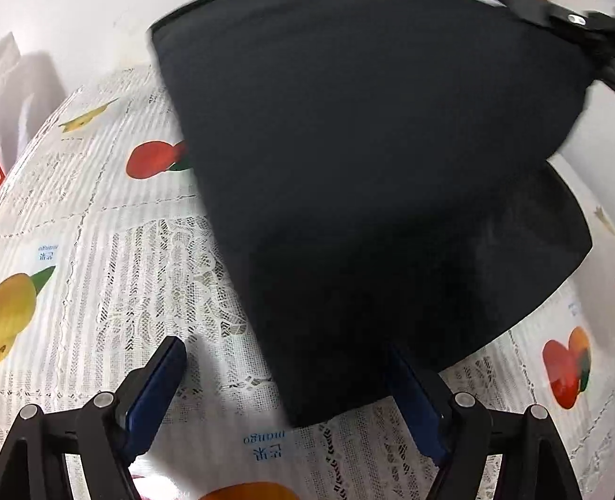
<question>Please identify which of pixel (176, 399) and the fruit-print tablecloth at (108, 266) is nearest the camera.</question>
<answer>pixel (176, 399)</answer>
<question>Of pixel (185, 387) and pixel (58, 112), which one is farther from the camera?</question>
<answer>pixel (58, 112)</answer>
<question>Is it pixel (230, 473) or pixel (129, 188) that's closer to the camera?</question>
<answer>pixel (230, 473)</answer>
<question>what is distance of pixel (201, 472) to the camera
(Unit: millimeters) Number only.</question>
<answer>79</answer>
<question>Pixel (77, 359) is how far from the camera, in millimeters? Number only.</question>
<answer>95</answer>
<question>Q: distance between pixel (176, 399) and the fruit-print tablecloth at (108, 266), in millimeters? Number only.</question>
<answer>82</answer>
